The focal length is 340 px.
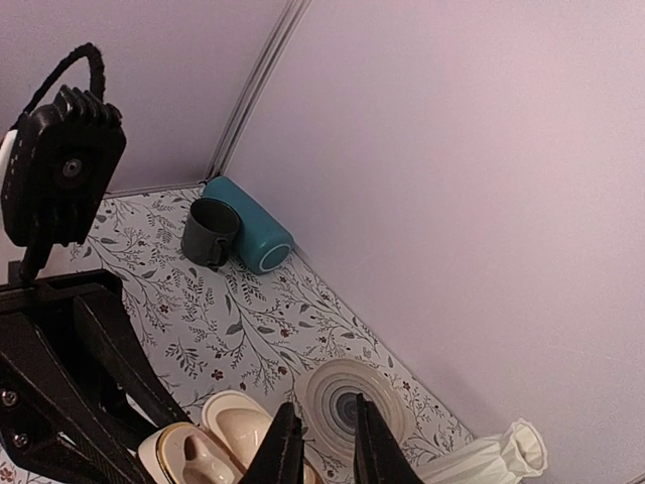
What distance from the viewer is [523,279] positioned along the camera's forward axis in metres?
0.490

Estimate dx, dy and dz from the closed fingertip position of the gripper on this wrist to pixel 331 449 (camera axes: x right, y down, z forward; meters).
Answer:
(0.009, 0.237, 0.324)

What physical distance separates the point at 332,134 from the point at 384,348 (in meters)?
0.431

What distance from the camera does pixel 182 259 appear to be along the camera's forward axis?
564mm

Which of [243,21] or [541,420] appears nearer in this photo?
[541,420]

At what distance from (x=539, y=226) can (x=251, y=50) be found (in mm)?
650

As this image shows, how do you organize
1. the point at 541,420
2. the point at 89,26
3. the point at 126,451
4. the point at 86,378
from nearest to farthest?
the point at 126,451 < the point at 86,378 < the point at 89,26 < the point at 541,420

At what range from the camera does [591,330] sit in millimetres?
430

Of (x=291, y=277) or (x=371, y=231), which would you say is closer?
(x=371, y=231)

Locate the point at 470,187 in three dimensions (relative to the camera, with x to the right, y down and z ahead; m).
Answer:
(0.237, -0.086, 0.518)

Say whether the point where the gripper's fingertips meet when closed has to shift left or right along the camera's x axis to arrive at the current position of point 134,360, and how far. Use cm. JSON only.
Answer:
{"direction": "left", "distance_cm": 7.0}

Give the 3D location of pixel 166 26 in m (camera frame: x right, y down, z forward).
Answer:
(-0.271, -0.370, 0.474)

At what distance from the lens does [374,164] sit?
0.608m

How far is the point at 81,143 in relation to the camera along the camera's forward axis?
0.086 metres

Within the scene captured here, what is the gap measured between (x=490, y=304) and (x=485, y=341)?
0.071 m

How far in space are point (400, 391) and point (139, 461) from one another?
22.99 inches

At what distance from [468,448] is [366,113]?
1.807 ft

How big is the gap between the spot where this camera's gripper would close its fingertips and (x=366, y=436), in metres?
0.023

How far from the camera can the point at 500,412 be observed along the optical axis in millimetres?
539

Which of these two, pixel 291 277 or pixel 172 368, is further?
pixel 291 277

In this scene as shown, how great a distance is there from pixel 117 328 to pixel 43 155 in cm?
7.0

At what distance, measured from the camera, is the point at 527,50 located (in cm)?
41.6

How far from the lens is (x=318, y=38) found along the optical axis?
618mm

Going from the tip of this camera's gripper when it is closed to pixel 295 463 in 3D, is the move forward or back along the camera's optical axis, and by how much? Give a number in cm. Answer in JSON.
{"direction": "back", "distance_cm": 3.0}

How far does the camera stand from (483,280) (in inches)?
20.88

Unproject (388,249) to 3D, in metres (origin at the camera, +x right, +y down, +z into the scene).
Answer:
(0.119, 0.017, 0.623)

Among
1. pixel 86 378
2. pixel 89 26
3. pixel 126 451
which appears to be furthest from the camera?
pixel 89 26
